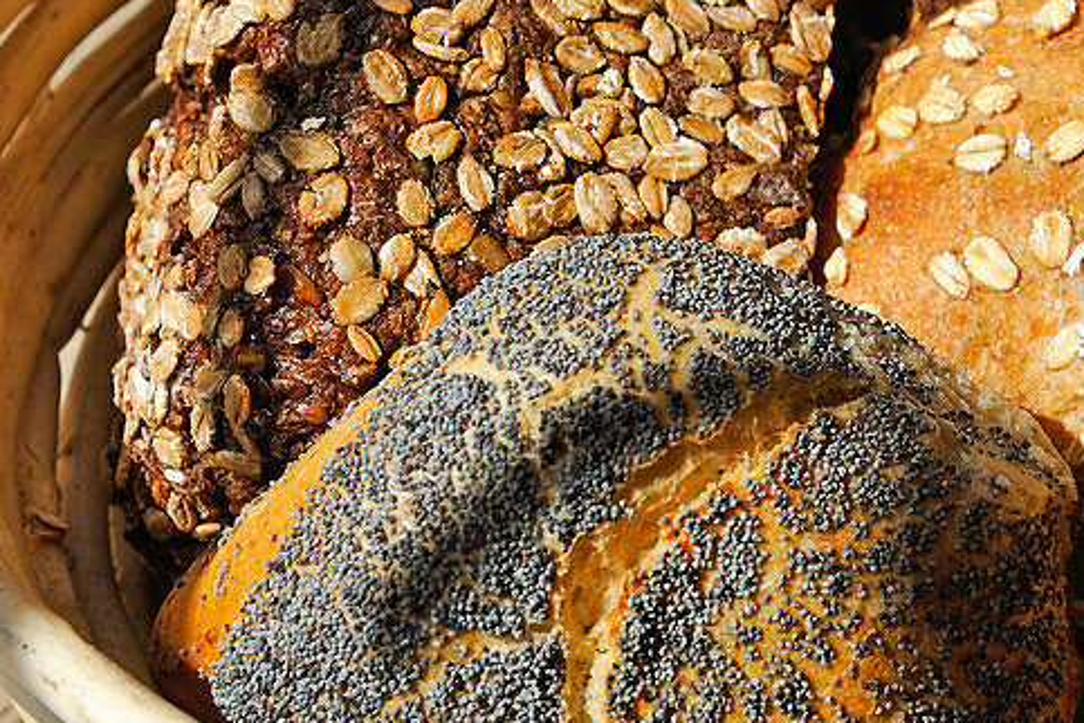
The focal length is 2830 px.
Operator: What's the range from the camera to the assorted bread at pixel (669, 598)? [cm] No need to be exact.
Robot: 33 centimeters
